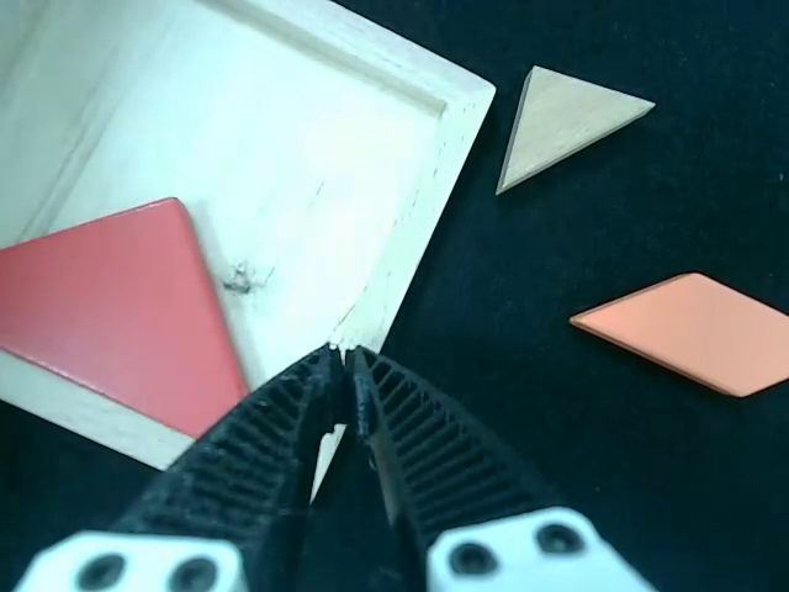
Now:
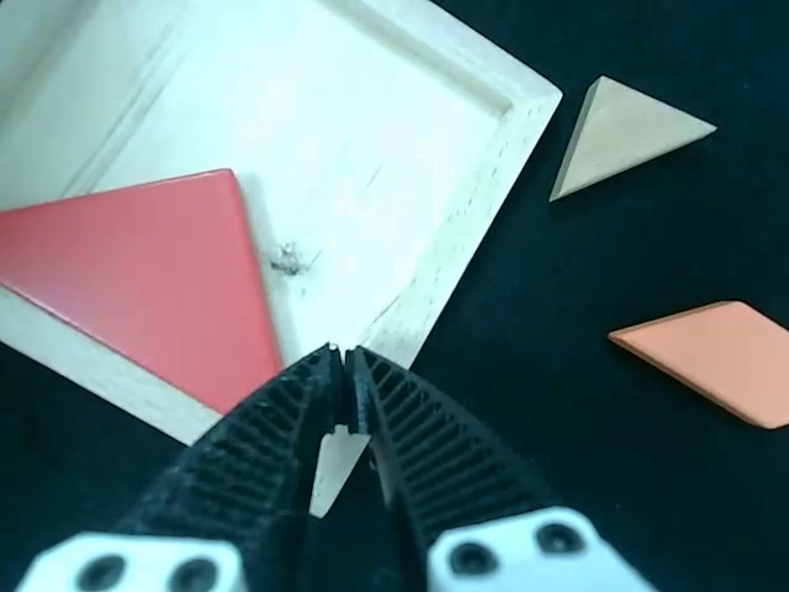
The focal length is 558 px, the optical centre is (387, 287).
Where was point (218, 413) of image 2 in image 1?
[189, 435]
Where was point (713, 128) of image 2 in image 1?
[651, 105]
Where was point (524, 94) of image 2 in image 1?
[457, 92]
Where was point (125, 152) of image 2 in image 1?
[75, 192]
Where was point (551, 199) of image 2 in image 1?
[497, 192]
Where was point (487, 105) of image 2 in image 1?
[426, 107]
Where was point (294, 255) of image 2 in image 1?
[246, 274]
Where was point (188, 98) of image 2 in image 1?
[130, 133]
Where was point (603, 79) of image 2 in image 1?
[536, 69]
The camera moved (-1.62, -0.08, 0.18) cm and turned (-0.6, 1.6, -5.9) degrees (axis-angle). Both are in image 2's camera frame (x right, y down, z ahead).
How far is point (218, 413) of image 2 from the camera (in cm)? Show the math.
In image 1: (189, 435)
Lens distortion: small
Corrected for the turn = (189, 435) rotated by (0.6, -1.6, 5.9) degrees = (158, 408)
Parallax in x = 158 - 218 = -60 px
Pixels from centre = 158 - 387 = -229 px
Depth = (focal length * move right - pixels from centre * move ahead) / parallax = (558 * (-1.62) - (-229) * 0.18) / (-60) = (-903.96 - (-41.22)) / (-60) = -862.74 / (-60) = 14.4 cm
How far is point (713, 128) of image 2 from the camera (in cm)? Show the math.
In image 1: (651, 105)
Lens distortion: small
Corrected for the turn = (651, 105) rotated by (0.6, -1.6, 5.9) degrees = (650, 128)
Parallax in x = 650 - 713 = -63 px
Pixels from centre = 650 - 387 = 263 px
Depth = (focal length * move right - pixels from centre * move ahead) / parallax = (558 * (-1.62) - 263 * 0.18) / (-63) = (-903.96 - 47.34) / (-63) = -951.3 / (-63) = 15.1 cm
